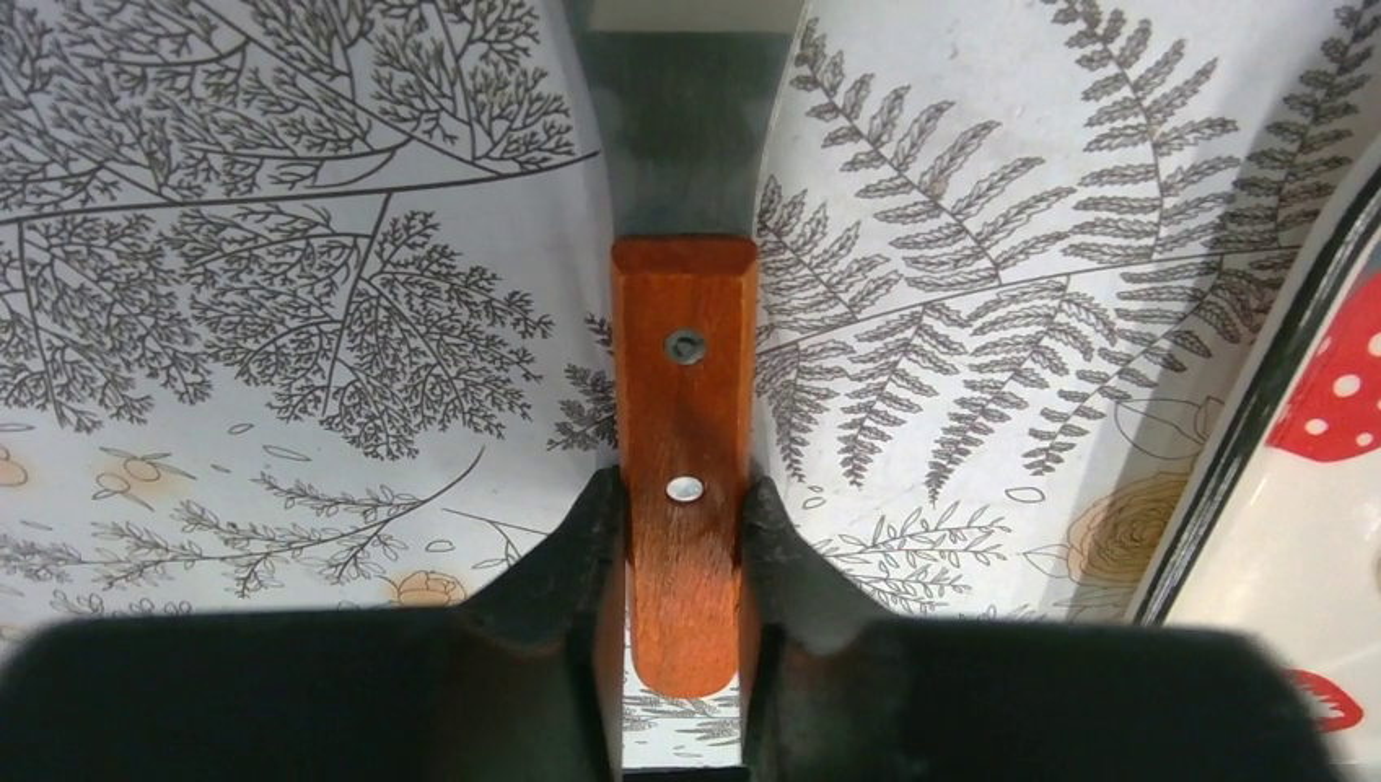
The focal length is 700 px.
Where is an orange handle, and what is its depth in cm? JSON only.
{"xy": [683, 276], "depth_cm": 10.6}
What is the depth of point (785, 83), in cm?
9.9
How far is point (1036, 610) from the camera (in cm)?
17.9
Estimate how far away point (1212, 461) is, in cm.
12.3
